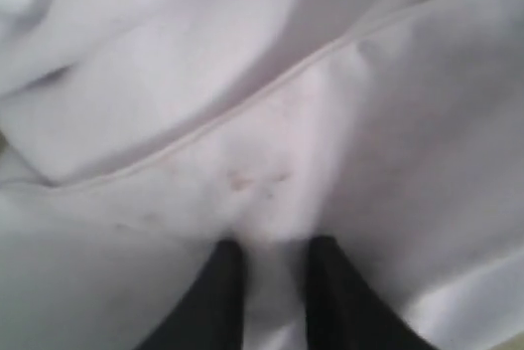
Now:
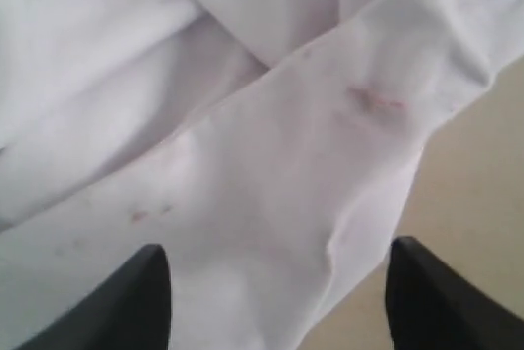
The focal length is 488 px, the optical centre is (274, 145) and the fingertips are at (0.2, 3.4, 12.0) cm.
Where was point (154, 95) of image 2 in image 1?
[280, 14]
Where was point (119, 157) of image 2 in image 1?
[219, 99]
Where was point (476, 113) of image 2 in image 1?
out of view
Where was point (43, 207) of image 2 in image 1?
[107, 164]
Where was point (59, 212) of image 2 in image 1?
[129, 173]
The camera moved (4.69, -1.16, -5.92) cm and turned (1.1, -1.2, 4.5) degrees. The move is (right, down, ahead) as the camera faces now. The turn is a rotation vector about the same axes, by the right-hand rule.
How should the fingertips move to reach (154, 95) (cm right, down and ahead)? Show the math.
In image 1: (280, 14)
Lens distortion: small
Without the rotation = (280, 14) rotated by (-1.1, 1.2, -4.5) degrees = (280, 23)
Disparity in x = 280 - 154 = 126 px
Pixels from centre = 280 - 274 = 6 px
Depth = (focal length × move right - pixels from centre × move ahead) / disparity = (488 × 4.69 - 6 × (-5.92)) / 126 = (2288.72 - (-35.52)) / 126 = 2324.24 / 126 = 18.4 cm
Right of the camera = (x - centre x) × depth / focal length = (154 - 274) × 18.4 / 488 = -4.5 cm
Down from the camera = (y - centre y) × depth / focal length = (95 - 145) × 18.4 / 488 = -1.9 cm
From the fingertips = (right, down, depth) - fingertips = (-4.5, -1.9, 18.4) - (0.2, 3.4, 12.0) = (-4.7, -5.3, 6.4) cm
Between the fingers? no
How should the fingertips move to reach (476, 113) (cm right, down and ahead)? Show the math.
In image 1: out of view, so can't triangulate
Depth ≈ 15.2 cm
Right of the camera = (x - centre x) × depth / focal length = (476 - 274) × 15.2 / 488 = 6.3 cm
Down from the camera = (y - centre y) × depth / focal length = (113 - 145) × 15.2 / 488 = -1.0 cm
From the fingertips = (right, down, depth) - fingertips = (6.3, -1.0, 15.2) - (0.2, 3.4, 12.0) = (6.1, -4.4, 3.2) cm
Between the fingers? no
